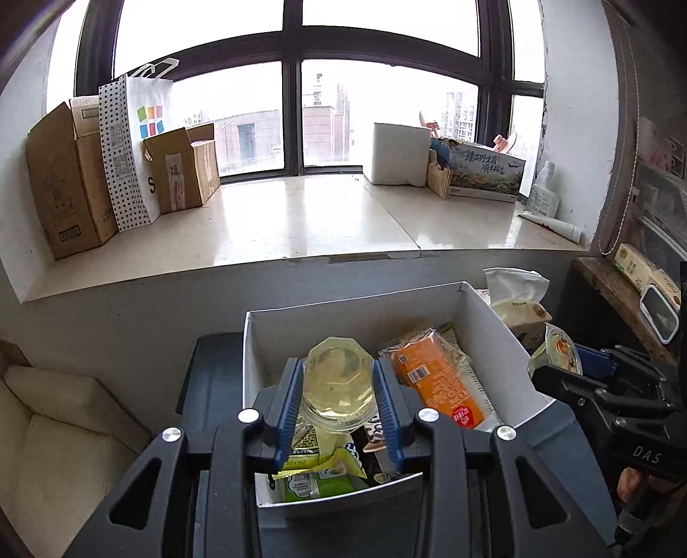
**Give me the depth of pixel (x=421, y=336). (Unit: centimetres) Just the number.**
31.1

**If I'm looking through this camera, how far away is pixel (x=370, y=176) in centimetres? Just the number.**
67.6

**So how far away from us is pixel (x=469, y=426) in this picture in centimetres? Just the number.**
23.5

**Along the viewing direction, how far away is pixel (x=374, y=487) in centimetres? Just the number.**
14.3

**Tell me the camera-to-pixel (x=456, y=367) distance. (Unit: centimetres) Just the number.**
28.9

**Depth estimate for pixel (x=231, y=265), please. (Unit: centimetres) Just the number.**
34.8

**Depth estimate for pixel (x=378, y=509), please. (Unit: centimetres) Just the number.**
21.4

